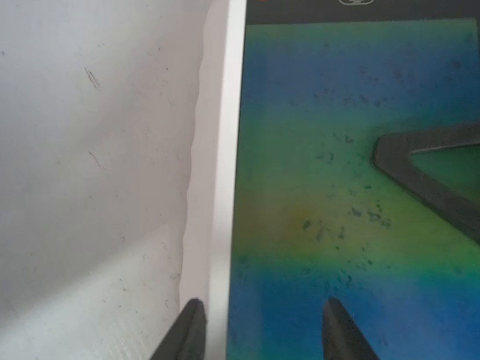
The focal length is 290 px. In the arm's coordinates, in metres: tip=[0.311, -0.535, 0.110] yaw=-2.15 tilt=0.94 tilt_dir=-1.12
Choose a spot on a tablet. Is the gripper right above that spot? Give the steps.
Tablet: at (373, 53)
Spot straight below the gripper: (164, 292)
Gap right in the image ≈ 0.068 m
Gap up in the image ≈ 0.109 m
Image right, in the arm's axes = (cos(yaw), sin(yaw)) = (cos(-2.15), sin(-2.15)) = (-0.547, -0.837)
Image up, in the arm's axes = (-sin(yaw), cos(yaw)) = (0.837, -0.547)
Move = gap right * image right + gap up * image up = 0.068 * (-0.547, -0.837) + 0.109 * (0.837, -0.547) = (0.054, -0.117) m
Goal = tip + move = (0.311, -0.535) + (0.054, -0.117) = (0.365, -0.652) m
Distance to move = sqrt(0.054^2 + (-0.117)^2) = 0.129 m
Lined up (within 0.02 m)? 0.129 >= 0.02, so no
